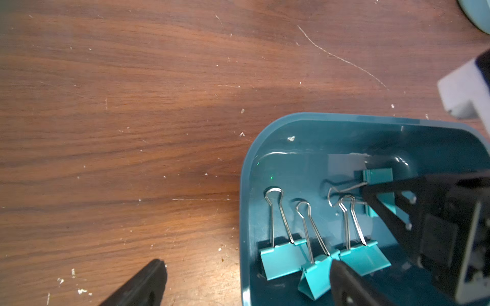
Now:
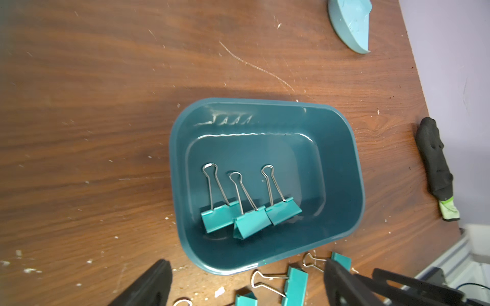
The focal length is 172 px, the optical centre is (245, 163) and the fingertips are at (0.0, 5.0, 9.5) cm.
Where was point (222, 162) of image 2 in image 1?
[289, 187]
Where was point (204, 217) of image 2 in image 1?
[264, 257]
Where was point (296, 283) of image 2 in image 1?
out of view
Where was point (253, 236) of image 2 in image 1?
[324, 294]
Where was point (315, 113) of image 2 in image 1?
[430, 134]
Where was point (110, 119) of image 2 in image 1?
[167, 127]
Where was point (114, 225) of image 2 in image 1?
[165, 252]
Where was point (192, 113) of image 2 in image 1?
[274, 131]
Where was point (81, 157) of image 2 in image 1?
[135, 170]
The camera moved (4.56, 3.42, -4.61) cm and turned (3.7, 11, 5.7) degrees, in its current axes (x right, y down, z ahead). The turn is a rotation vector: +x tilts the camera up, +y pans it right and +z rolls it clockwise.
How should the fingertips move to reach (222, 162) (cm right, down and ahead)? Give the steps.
Match in image 1: (289, 187)
Lens distortion: small
Without the rotation = (289, 187) rotated by (-3.7, -11, -5.7) degrees = (258, 195)
Shift in x = 258 - 222 = 36 px
Pixels from centre = 258 - 245 = 13 px
Depth = (focal length * move right - pixels from centre * move ahead) / shift = (172 * 4.56 - 13 * (-4.61)) / 36 = (784.32 - (-59.93)) / 36 = 844.25 / 36 = 23.5 cm
Right of the camera = (x - centre x) * depth / focal length = (222 - 245) * 23.5 / 172 = -3.1 cm
Down from the camera = (y - centre y) * depth / focal length = (162 - 163) * 23.5 / 172 = -0.1 cm
From the fingertips = (right, down, depth) - fingertips = (-3.1, -0.1, 23.5) - (0.0, 5.0, 9.5) = (-3.1, -5.1, 14.0) cm
Between the fingers? no
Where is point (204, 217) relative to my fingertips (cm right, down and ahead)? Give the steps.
Match in image 1: (264, 257)
Lens distortion: small
Without the rotation = (264, 257) rotated by (-3.7, -11, -5.7) degrees = (241, 270)
Shift in y = 270 - 217 = 53 px
Pixels from centre = 270 - 163 = 107 px
Depth = (focal length * move down - pixels from centre * move ahead) / shift = (172 * 3.42 - 107 * (-4.61)) / 53 = (588.24 - (-493.27)) / 53 = 1081.51 / 53 = 20.4 cm
Right of the camera: about -4.8 cm
Down from the camera: about 6.0 cm
From the fingertips = (right, down, depth) - fingertips = (-4.8, 6.0, 20.4) - (0.0, 5.0, 9.5) = (-4.8, 1.0, 10.9) cm
Between the fingers? no
